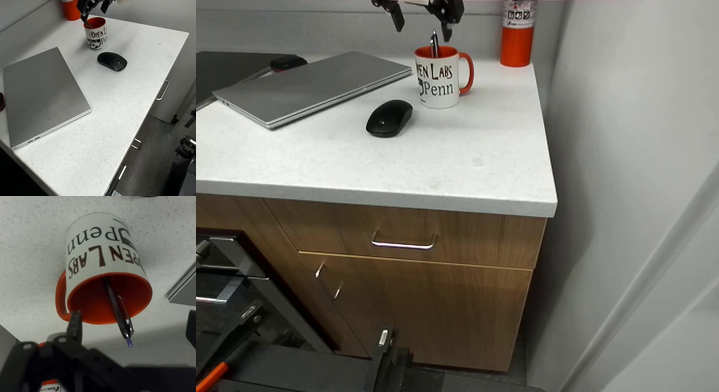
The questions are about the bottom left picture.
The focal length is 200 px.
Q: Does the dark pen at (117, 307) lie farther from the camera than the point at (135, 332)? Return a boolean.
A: false
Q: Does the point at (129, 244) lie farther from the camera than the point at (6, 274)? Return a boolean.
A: false
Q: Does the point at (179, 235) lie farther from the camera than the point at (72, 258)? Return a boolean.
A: true
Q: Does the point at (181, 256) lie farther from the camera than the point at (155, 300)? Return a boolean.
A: false
